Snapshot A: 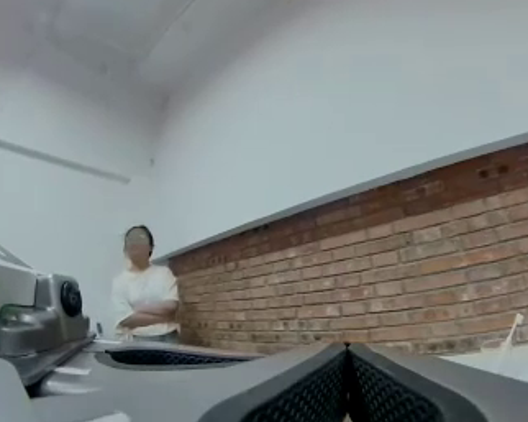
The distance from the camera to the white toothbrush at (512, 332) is 0.35 meters.
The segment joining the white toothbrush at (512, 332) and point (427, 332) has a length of 0.35 meters.
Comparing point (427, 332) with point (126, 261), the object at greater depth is point (126, 261).
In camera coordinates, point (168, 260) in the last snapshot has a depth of 2.10 meters.
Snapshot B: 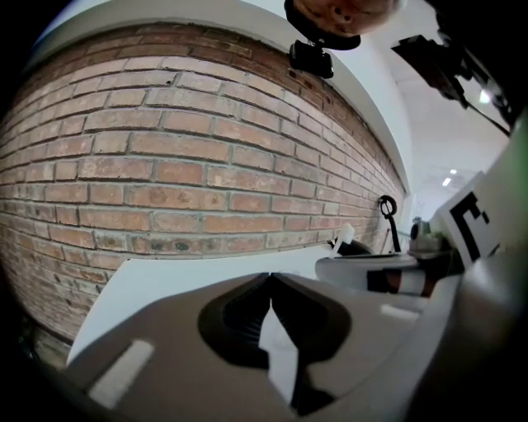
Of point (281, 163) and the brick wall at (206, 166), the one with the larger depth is point (281, 163).
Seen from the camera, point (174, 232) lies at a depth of 0.25 meters.
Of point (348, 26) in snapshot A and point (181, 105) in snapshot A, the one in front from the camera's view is point (348, 26) in snapshot A.
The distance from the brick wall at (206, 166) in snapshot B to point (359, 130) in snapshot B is 0.76 meters.
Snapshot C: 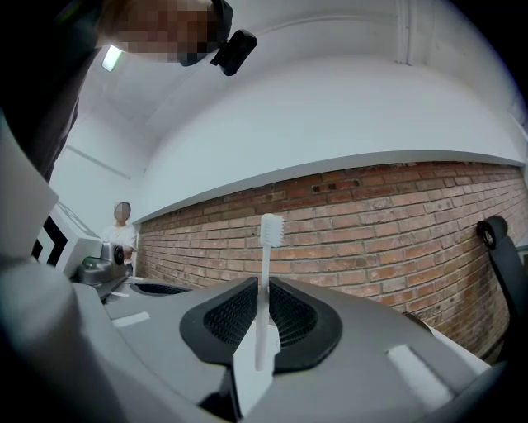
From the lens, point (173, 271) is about 0.79 meters away.
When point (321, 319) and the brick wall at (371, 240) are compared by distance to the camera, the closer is point (321, 319).
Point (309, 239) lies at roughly 0.51 meters from the camera.
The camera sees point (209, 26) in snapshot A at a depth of 1.95 meters.
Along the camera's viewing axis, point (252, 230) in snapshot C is 0.63 meters out.
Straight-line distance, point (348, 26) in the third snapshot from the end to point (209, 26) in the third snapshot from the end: 1.43 meters.
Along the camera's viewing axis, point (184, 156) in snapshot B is 0.23 meters out.
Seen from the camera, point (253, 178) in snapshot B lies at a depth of 0.31 meters.
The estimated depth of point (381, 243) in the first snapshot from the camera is 0.87 meters.
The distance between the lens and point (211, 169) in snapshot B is 0.26 meters.
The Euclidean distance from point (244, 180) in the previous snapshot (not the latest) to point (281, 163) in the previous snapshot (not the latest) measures 0.12 meters.
